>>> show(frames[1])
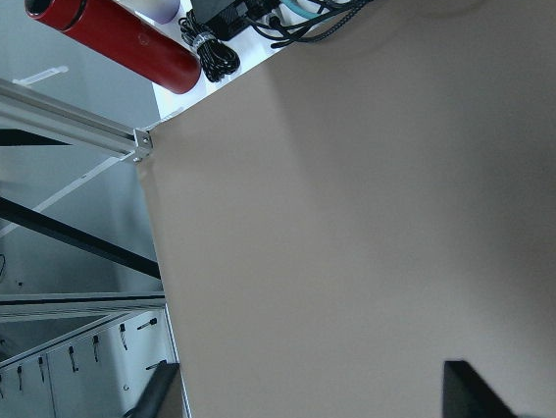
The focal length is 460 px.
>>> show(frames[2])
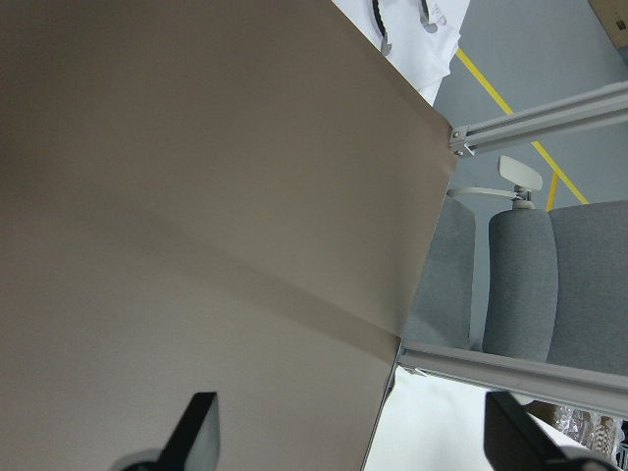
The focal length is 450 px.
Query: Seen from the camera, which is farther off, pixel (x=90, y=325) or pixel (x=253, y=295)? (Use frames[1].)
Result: pixel (x=90, y=325)
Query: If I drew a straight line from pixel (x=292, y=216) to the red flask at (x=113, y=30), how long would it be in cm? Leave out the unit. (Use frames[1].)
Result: 29.9
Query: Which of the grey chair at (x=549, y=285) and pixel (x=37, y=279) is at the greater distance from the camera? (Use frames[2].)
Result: grey chair at (x=549, y=285)
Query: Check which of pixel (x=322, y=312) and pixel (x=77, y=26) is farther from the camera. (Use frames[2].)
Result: pixel (x=322, y=312)
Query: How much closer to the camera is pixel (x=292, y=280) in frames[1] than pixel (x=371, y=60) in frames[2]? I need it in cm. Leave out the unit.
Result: 10.8
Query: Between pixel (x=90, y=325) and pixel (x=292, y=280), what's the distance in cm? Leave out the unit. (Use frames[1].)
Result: 163.1
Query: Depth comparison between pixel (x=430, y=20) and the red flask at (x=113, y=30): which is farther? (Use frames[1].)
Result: red flask at (x=113, y=30)
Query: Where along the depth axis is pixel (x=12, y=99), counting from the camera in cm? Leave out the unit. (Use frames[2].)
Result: 33.9
